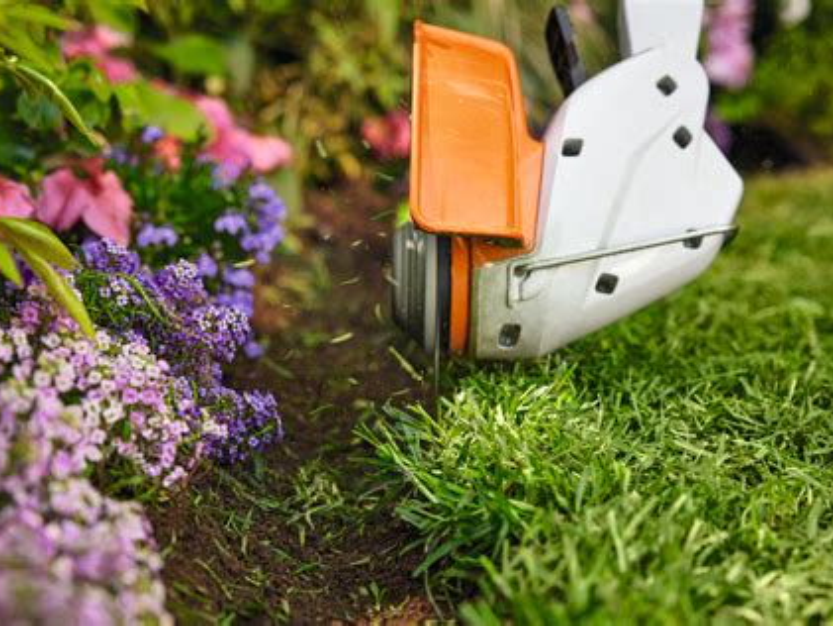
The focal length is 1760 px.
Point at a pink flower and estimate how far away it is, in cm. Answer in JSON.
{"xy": [240, 141], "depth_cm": 145.6}
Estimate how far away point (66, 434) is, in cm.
89.4
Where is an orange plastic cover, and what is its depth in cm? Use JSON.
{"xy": [471, 139], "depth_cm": 105.3}
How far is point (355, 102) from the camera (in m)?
1.669
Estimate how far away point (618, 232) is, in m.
1.084
